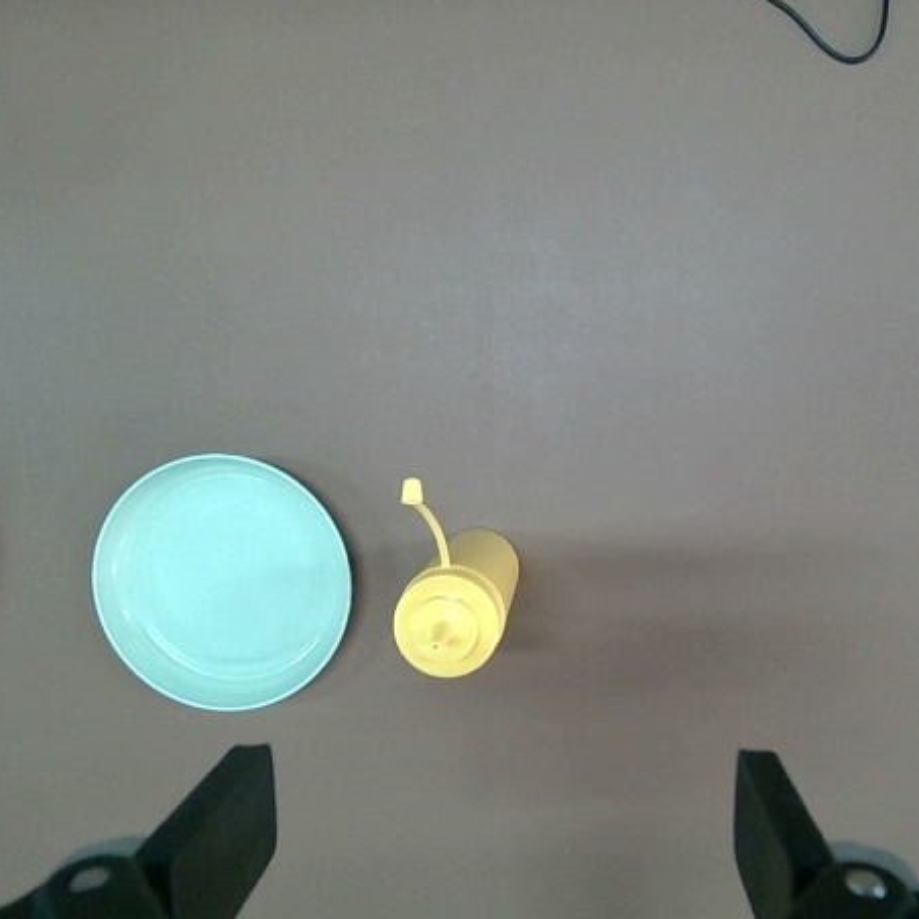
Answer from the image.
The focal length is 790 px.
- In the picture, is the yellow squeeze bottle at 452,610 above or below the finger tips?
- Above.
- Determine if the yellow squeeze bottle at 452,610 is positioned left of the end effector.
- Yes.
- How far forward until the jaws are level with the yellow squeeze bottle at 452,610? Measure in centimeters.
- 27.1 cm.
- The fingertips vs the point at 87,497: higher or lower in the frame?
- Lower.
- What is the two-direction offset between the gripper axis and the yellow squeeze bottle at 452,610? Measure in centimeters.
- Left: 4.9 cm / down: 4.3 cm.
